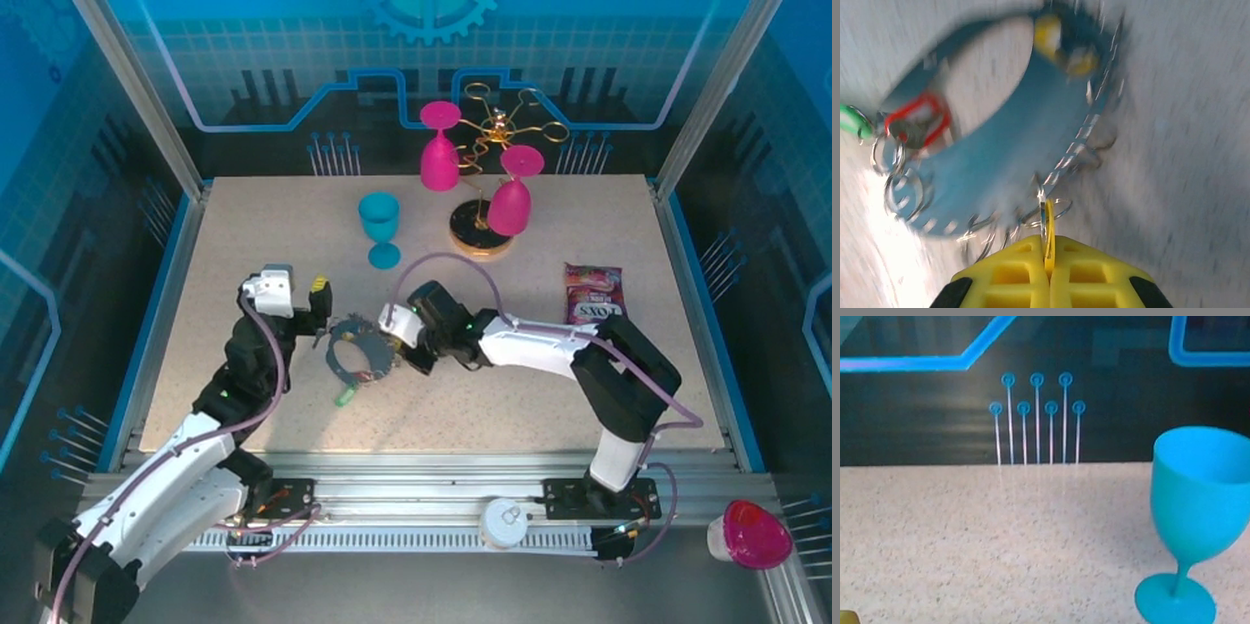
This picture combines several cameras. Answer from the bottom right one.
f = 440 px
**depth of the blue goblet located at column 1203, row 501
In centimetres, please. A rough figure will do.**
Approx. 30 centimetres

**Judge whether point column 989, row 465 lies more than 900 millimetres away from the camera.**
No

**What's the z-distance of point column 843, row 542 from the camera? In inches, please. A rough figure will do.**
Approx. 19 inches

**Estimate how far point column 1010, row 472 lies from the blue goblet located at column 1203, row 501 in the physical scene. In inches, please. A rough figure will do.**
Approx. 14 inches

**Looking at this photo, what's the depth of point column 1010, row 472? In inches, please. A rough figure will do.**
Approx. 24 inches

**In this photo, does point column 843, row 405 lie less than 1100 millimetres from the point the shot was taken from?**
Yes

